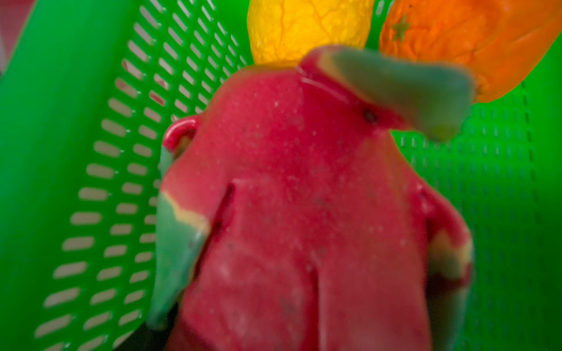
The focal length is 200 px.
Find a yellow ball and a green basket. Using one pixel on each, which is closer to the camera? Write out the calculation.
Yellow ball: pixel (291, 27), depth ≈ 9.0 cm
Green basket: pixel (85, 120), depth ≈ 6.1 cm
Compare the depths: 6.1 < 9.0
Answer: green basket
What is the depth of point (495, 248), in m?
0.113
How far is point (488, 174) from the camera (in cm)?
12.1
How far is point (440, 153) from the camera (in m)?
0.127
